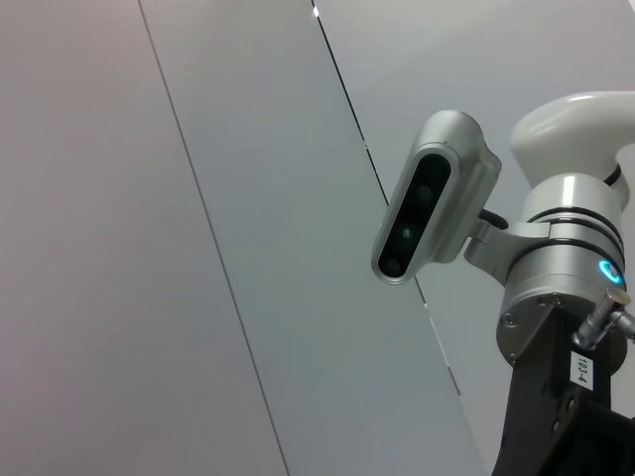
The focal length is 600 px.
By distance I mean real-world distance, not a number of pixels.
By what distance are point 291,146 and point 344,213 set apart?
0.11 m

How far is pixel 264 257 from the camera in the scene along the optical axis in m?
0.65

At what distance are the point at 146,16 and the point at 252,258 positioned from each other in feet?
0.92

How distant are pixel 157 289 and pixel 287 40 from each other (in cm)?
43.0

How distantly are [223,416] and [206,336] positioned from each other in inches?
2.86

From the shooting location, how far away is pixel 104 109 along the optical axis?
1.847 ft

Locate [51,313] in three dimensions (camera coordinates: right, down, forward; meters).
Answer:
(-0.191, 0.054, 0.448)

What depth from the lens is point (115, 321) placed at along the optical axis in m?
0.49

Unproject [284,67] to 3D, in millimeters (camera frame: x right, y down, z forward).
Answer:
(-35, -224, 785)

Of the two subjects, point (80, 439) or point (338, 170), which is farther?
point (338, 170)

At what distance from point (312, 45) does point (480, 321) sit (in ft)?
1.45

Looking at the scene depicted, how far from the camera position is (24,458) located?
39.8 cm

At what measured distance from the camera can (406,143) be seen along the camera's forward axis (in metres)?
0.79

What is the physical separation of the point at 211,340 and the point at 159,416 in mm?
91

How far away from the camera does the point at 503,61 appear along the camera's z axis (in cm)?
71.3

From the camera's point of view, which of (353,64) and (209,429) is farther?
(353,64)

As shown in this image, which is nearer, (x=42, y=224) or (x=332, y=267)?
(x=42, y=224)

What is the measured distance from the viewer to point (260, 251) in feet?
2.12

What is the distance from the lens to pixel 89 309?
47.5cm

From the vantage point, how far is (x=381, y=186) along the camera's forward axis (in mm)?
833

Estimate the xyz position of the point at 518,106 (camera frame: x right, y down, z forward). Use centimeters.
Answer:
(24.2, -15.7, 71.2)
